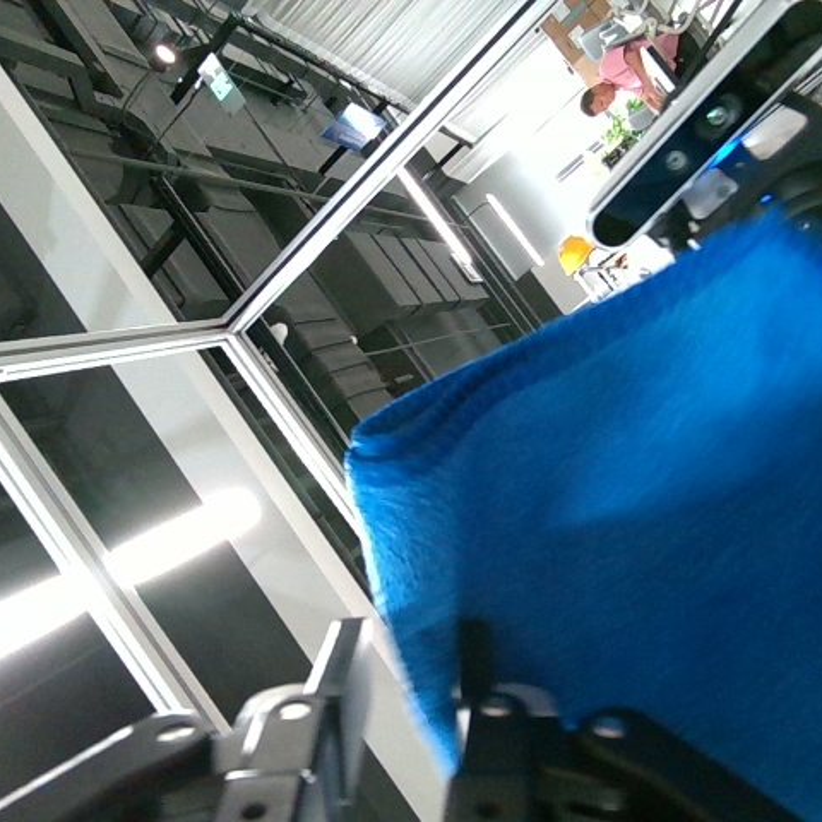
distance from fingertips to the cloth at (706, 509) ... 80 mm
